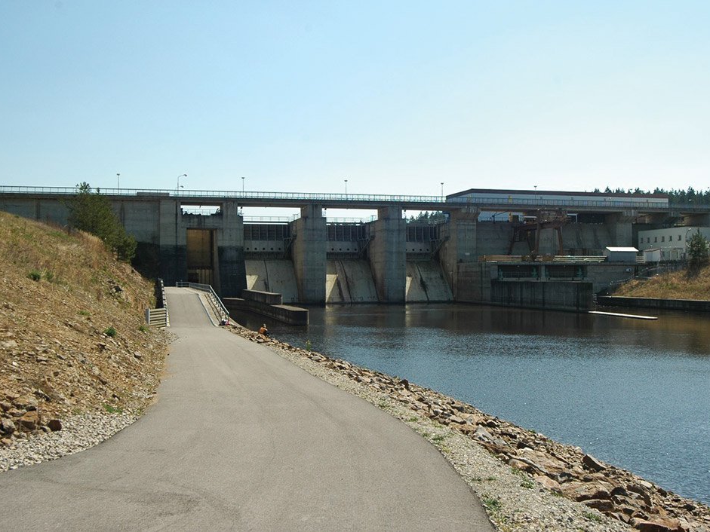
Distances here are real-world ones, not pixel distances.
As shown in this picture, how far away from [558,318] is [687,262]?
65.4 feet

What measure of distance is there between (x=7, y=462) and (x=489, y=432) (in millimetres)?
9599

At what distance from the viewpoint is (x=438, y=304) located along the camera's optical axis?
67.9 m

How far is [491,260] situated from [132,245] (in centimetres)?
3642

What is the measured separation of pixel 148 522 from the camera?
24.1 feet

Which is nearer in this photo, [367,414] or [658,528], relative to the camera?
[658,528]

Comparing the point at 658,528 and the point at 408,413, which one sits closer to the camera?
the point at 658,528

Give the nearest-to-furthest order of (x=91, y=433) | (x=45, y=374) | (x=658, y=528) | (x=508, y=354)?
(x=658, y=528) < (x=91, y=433) < (x=45, y=374) < (x=508, y=354)

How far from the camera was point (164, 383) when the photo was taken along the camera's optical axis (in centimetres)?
1701

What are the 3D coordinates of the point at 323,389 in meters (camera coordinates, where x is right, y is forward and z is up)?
(-0.79, 16.48, -3.09)

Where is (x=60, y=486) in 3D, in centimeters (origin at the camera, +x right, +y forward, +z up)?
(-369, 837, -277)

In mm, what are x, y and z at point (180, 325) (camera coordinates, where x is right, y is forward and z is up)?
(-9255, 35227, -3149)

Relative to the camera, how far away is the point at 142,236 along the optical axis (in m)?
62.8

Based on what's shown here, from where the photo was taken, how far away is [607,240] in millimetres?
77853

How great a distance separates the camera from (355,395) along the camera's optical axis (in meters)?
16.0

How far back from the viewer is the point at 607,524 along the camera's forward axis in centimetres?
861

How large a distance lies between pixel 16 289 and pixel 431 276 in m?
56.0

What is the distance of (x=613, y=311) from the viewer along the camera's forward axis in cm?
5658

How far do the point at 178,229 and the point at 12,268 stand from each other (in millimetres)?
41525

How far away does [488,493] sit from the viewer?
8.62 meters

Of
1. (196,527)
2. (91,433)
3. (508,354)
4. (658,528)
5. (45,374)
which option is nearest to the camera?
(196,527)

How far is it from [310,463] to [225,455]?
1.34m

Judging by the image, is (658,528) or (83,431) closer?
(658,528)
